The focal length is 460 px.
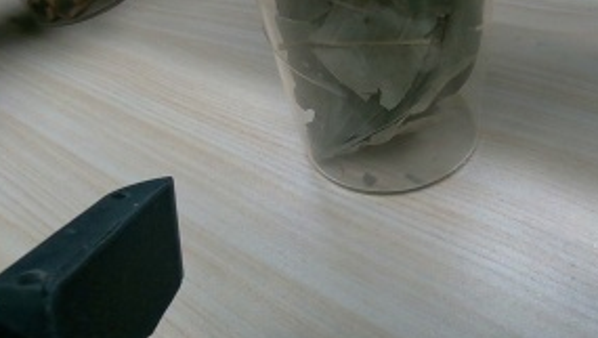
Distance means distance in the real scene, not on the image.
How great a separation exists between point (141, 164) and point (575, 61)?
0.576 feet

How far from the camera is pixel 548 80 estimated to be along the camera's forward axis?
0.165m

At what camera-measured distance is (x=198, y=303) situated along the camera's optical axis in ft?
0.453

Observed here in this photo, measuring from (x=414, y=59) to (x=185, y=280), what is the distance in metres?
0.095

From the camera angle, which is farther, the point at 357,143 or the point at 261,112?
the point at 261,112

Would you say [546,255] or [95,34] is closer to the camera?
[546,255]

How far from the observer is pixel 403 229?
0.452 ft

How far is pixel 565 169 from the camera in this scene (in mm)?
138

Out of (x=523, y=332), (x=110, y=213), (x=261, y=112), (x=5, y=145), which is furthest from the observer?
(x=5, y=145)

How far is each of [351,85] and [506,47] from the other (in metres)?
0.099

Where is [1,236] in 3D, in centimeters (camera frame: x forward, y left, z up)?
(17.7, 10.7, -2.4)

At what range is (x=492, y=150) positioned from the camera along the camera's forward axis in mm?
150

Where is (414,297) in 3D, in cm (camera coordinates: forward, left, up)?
(12.3, -3.2, -3.5)

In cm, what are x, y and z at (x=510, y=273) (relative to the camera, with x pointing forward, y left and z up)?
(12.0, -5.8, -2.9)

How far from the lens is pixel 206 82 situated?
21.4cm

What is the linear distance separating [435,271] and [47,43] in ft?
0.843

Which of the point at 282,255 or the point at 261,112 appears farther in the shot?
the point at 261,112

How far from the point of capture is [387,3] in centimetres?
10.6

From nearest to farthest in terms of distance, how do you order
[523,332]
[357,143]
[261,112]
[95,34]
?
1. [523,332]
2. [357,143]
3. [261,112]
4. [95,34]

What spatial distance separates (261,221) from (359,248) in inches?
1.38

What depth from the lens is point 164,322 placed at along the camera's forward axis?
5.37 inches

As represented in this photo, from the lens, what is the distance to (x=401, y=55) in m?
0.115

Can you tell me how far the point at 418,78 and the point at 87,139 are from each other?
0.489 ft
